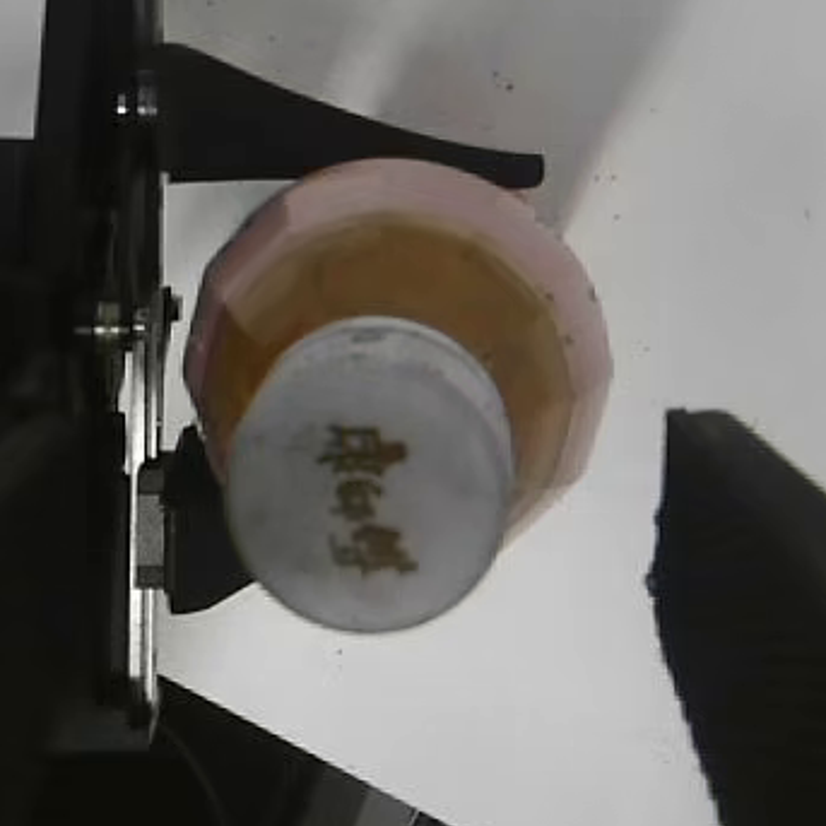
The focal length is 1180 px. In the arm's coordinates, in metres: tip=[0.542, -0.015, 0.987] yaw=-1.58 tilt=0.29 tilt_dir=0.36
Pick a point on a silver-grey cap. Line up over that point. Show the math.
Silver-grey cap: at (369, 504)
Spot straight below the gripper: (376, 505)
Gap right in the picture: about 0.000 m
Gap up in the picture: about 0.005 m
Picture right, in the arm's axes = (cos(yaw), sin(yaw)) = (cos(-1.58), sin(-1.58)) = (-0.009, -1.000)
Picture up, in the arm's axes = (-sin(yaw), cos(yaw)) = (1.000, -0.009)
Move = gap right * picture right + gap up * picture up = 0.000 * (-0.009, -1.000) + 0.005 * (1.000, -0.009) = (0.005, 0.000) m
Goal = tip + move = (0.542, -0.015) + (0.005, 0.000) = (0.547, -0.015) m
Distance to move = sqrt(0.005^2 + 0.000^2) = 0.005 m
Lined up before the move (within 0.02 m)? 0.005 < 0.02, so yes
